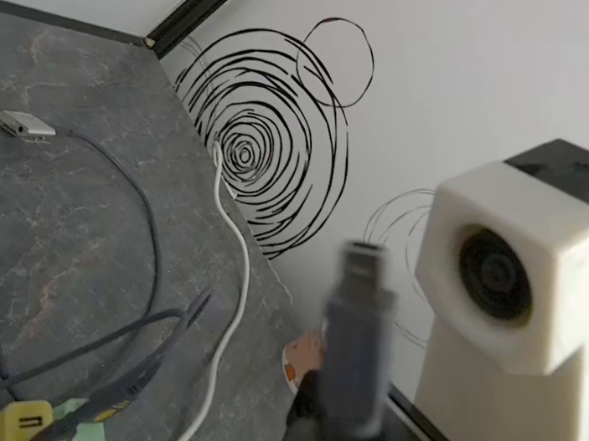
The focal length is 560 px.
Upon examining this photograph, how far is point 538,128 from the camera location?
676 millimetres

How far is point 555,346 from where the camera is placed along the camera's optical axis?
108mm

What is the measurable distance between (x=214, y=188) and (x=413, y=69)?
306 millimetres

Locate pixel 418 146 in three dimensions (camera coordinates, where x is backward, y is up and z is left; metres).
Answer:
(-0.741, 0.094, -0.169)

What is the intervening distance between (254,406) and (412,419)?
0.472m

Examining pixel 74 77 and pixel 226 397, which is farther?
pixel 74 77

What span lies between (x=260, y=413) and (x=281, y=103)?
1.294 feet

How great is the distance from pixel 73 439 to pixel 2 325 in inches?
6.27

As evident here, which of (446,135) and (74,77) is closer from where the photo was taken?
(74,77)

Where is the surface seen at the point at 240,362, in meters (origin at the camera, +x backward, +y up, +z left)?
(-0.629, -0.134, 0.052)

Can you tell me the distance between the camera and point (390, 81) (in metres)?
0.746

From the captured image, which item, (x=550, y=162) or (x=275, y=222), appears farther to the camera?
(x=275, y=222)

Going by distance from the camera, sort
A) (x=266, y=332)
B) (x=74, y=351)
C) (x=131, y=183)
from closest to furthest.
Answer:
(x=74, y=351) < (x=131, y=183) < (x=266, y=332)

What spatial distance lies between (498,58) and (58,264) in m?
0.544

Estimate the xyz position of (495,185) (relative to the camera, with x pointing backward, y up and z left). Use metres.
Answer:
(-0.115, 0.007, -0.042)

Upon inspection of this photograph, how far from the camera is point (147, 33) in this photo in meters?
0.847

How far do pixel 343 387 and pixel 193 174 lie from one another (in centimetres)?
66.5

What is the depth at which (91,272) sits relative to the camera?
52.6 cm

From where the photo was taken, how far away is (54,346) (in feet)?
1.520

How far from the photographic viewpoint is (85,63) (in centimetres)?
67.0

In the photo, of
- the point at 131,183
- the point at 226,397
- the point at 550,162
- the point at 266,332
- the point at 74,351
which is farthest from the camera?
the point at 266,332

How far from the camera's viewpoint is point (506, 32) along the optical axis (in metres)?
0.678

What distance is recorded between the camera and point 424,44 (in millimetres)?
722
